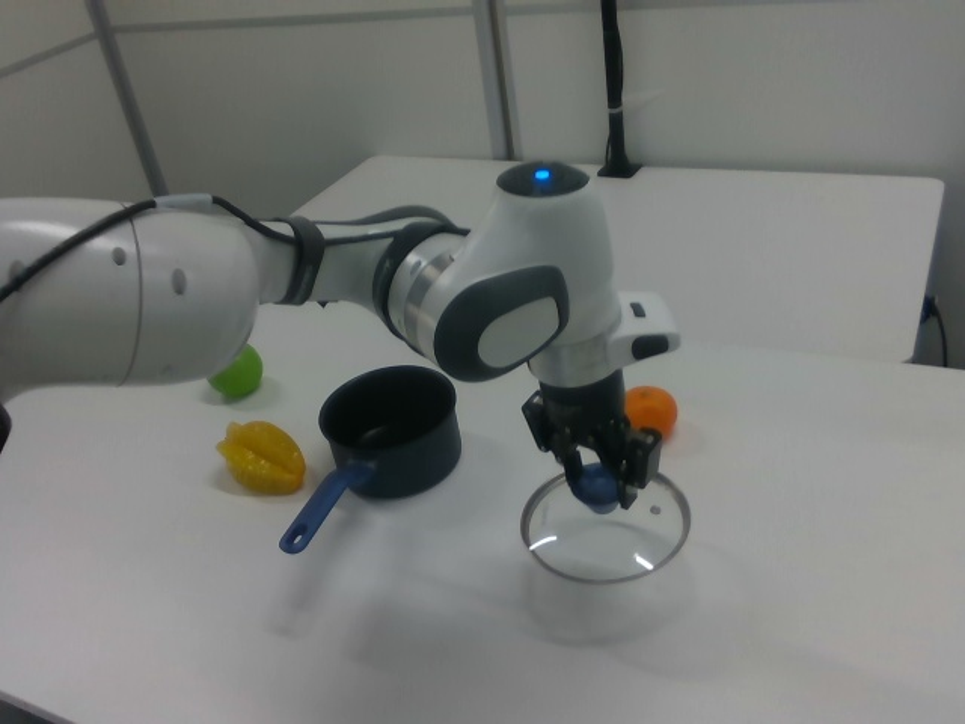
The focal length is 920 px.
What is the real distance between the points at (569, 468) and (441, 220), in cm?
29.3
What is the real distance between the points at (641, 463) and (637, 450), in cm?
1.6
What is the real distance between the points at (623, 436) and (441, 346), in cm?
23.2
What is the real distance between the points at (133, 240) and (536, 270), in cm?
28.3
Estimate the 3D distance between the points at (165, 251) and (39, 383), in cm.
10.1
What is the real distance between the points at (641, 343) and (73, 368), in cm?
43.5
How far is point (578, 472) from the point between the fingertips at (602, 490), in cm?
3.0
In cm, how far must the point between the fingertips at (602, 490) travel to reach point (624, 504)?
3.7
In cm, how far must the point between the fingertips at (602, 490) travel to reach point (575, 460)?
4.0
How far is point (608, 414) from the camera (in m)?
0.80
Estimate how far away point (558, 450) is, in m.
0.89
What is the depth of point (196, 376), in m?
0.56
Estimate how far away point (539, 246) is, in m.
0.67
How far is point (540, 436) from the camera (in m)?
0.89
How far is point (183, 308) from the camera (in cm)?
51.9
